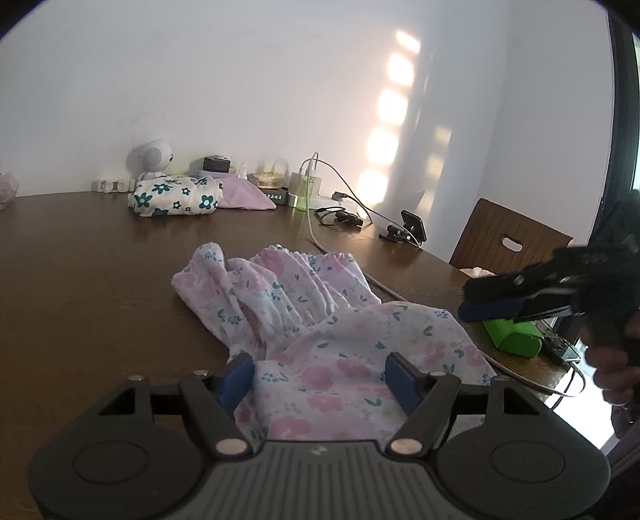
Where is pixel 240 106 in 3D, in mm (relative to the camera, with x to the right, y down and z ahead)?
(-208, -482, 665)

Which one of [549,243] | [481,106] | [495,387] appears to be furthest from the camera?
[481,106]

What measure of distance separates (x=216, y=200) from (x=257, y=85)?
41.7 centimetres

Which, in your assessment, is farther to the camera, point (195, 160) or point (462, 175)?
point (462, 175)

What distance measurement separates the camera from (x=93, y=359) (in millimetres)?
154

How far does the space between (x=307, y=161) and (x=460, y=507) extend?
2.930 feet

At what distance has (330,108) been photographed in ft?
2.545

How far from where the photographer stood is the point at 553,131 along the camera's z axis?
2.735 feet

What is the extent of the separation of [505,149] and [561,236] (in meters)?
0.619

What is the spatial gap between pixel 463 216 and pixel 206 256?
1.332 meters

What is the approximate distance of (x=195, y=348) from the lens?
198 millimetres

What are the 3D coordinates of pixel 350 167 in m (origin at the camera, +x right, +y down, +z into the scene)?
(0.100, -0.389, 0.904)

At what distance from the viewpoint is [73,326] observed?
0.172 m

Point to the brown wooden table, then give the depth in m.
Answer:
(80,280), 0.227 m

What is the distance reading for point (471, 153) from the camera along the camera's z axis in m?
1.110

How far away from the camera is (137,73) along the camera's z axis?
488 millimetres

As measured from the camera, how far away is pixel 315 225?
1.998 ft

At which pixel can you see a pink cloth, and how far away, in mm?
(244, 196), 615 mm

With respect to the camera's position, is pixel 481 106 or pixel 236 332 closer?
pixel 236 332
